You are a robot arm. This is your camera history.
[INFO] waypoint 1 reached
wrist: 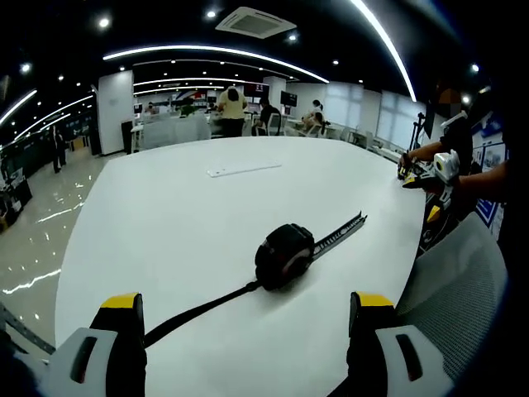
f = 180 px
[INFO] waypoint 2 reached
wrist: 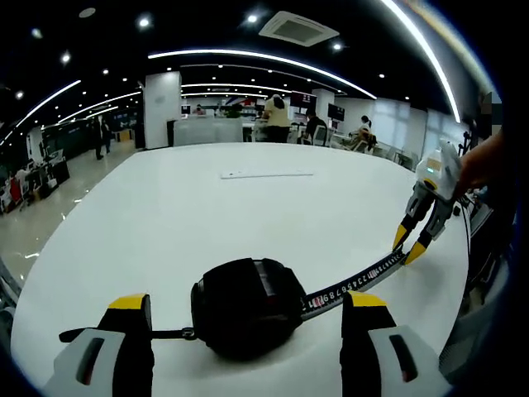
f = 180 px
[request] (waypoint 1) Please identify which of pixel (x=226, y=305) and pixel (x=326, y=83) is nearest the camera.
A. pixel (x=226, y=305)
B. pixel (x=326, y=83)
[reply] A. pixel (x=226, y=305)
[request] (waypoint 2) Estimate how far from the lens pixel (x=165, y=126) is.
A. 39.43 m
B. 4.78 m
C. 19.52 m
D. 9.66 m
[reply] B. 4.78 m
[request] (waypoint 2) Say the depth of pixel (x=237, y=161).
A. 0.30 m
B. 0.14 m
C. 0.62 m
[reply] C. 0.62 m
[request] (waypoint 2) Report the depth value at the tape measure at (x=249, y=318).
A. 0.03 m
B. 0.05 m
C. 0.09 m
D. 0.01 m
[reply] C. 0.09 m
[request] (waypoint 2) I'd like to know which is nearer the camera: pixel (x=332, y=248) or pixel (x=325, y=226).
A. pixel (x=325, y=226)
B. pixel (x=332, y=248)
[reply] B. pixel (x=332, y=248)
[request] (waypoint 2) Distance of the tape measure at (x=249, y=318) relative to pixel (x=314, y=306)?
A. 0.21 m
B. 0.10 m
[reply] B. 0.10 m
